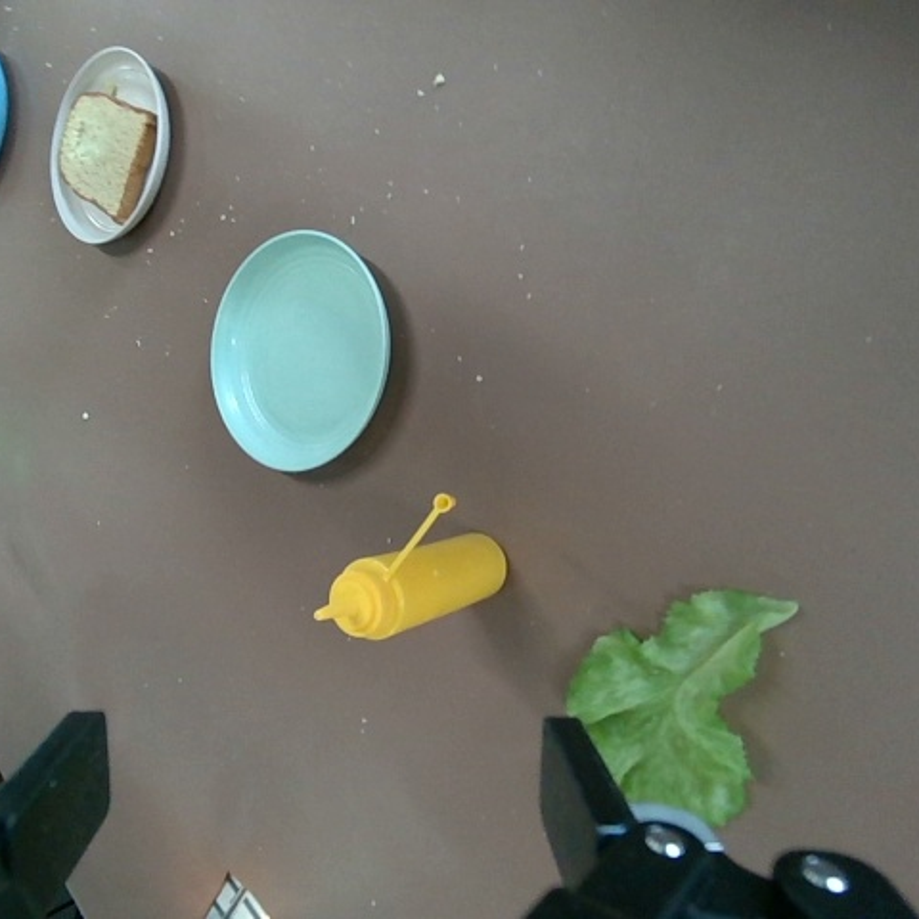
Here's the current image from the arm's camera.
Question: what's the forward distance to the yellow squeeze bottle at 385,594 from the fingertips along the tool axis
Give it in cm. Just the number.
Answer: 24.9

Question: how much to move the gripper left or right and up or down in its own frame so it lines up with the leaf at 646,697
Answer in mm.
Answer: 178 right / 119 down

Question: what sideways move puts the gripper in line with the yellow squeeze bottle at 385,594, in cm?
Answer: 1.6 right

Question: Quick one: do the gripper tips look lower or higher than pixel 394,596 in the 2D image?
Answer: lower

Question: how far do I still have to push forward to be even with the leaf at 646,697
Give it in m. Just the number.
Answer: 0.280

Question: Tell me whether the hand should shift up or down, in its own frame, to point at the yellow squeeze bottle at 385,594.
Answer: down

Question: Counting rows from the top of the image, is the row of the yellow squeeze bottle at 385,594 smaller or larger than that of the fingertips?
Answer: smaller

